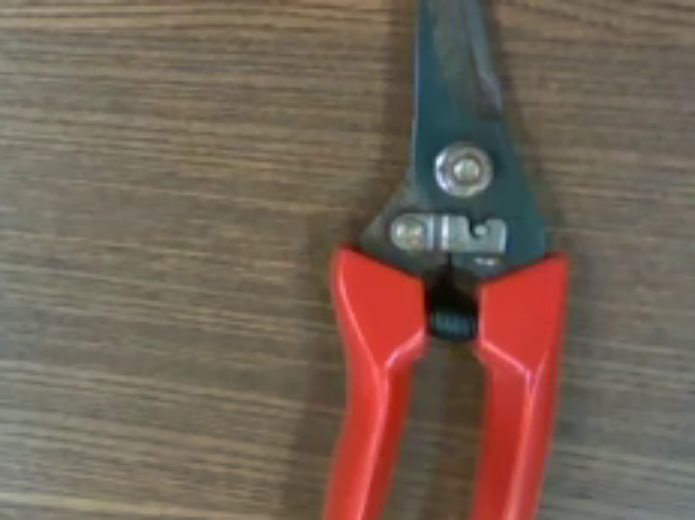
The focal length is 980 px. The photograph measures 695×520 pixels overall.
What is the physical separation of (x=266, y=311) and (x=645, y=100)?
9.7cm

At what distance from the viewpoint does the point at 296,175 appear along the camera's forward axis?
0.761 feet

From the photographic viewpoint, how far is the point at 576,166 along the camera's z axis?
234 mm

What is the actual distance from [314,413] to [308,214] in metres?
0.048

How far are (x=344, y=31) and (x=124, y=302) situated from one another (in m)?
0.083

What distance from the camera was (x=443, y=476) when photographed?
0.796ft

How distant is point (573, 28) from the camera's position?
0.754ft

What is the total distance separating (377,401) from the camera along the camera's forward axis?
223 millimetres

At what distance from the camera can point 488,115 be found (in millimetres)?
222

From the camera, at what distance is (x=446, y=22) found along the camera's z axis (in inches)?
8.71

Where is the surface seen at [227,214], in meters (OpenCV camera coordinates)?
(-0.029, -0.011, 0.233)

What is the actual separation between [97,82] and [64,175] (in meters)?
0.024

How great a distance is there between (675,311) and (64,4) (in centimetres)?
15.8

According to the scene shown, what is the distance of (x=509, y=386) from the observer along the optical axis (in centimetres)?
22.4

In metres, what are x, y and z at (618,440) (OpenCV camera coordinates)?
(0.060, 0.041, 0.243)

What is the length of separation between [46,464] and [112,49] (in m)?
0.105

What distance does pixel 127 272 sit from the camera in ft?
0.767

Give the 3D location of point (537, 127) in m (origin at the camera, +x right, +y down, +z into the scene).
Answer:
(0.041, -0.030, 0.232)
